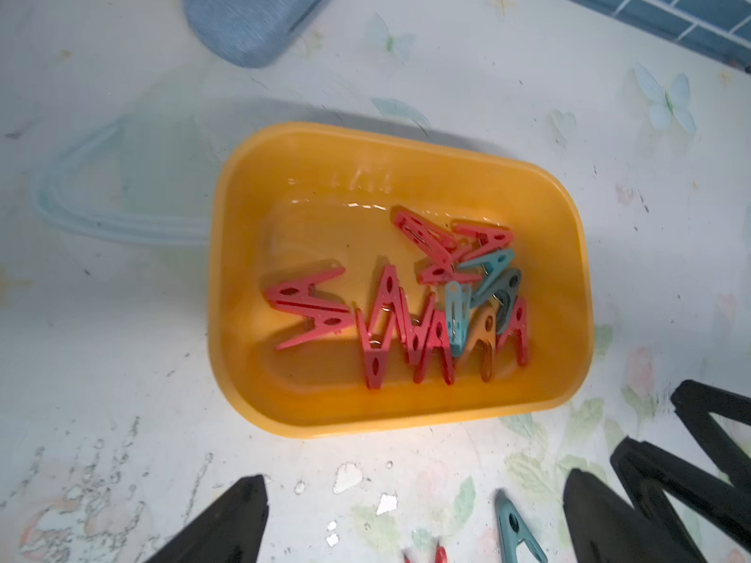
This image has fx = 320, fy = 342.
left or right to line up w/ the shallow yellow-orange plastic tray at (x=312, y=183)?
left
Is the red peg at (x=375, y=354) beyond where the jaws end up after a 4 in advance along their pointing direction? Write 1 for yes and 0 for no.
1
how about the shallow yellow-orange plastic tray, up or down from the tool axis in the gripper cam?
up
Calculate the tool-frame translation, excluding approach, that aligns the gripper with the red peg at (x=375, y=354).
left 1.2 in, down 2.1 in
